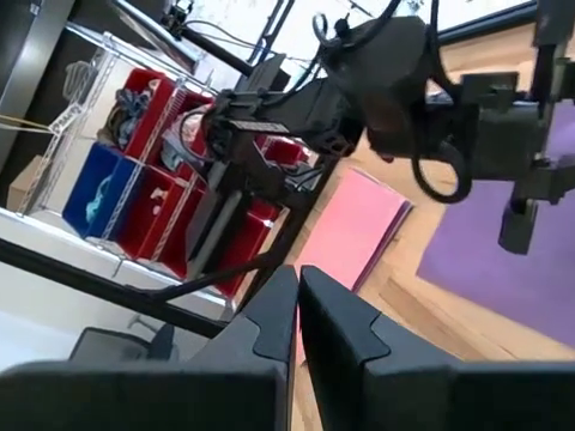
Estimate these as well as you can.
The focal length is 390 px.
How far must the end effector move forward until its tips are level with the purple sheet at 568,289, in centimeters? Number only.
18.3
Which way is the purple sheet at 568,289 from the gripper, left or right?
right
